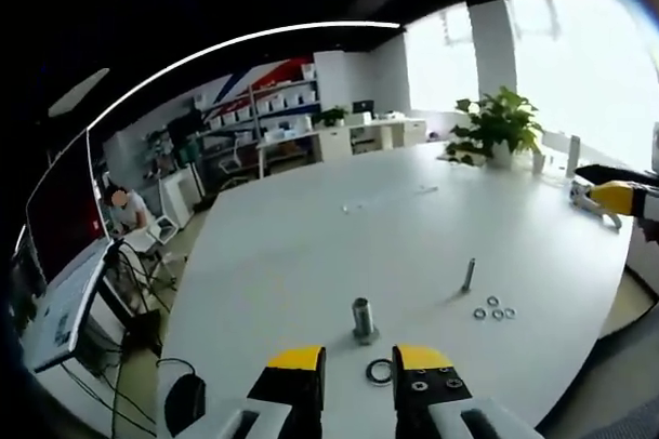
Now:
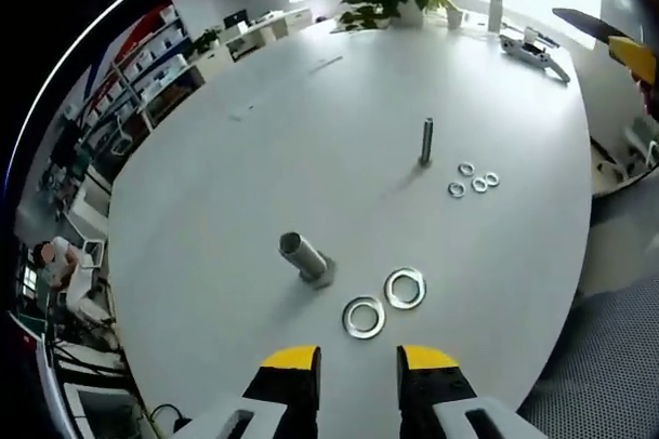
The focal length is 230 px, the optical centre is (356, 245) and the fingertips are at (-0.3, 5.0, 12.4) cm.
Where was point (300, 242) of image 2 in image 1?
[366, 305]
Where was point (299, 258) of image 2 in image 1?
[361, 314]
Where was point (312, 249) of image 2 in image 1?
[370, 315]
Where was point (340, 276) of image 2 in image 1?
[378, 342]
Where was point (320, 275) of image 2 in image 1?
[368, 334]
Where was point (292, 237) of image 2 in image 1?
[362, 301]
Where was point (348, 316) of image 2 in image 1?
[373, 368]
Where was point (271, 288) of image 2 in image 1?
[326, 332]
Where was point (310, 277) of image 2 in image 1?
[360, 332]
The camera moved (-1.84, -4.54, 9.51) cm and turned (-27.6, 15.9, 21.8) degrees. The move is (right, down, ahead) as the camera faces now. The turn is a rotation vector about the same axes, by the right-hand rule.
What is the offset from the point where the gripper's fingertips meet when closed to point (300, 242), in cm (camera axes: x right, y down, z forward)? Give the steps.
Match in image 1: (366, 305)
Lens distortion: too large to triangulate
Depth by eye ≈ 14.8 cm
Right of the camera = (x − centre x) × depth ÷ focal length = (300 − 356) × 14.8 ÷ 230 = -3.6 cm
Down from the camera = (y − centre y) × depth ÷ focal length = (242 − 245) × 14.8 ÷ 230 = -0.2 cm
Offset = (right, down, depth) − fingertips = (-3.6, -0.2, 14.8) − (-0.3, 5.0, 12.4) = (-3.3, -5.2, 2.4) cm
Between the fingers? no
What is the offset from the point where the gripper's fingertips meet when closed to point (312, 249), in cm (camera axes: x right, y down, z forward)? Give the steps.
Match in image 1: (370, 315)
Lens distortion: too large to triangulate
Depth by eye ≈ 16.8 cm
Right of the camera = (x − centre x) × depth ÷ focal length = (312 − 356) × 16.8 ÷ 230 = -3.2 cm
Down from the camera = (y − centre y) × depth ÷ focal length = (249 − 245) × 16.8 ÷ 230 = 0.3 cm
Offset = (right, down, depth) − fingertips = (-3.2, 0.3, 16.8) − (-0.3, 5.0, 12.4) = (-2.9, -4.7, 4.4) cm
Between the fingers? no
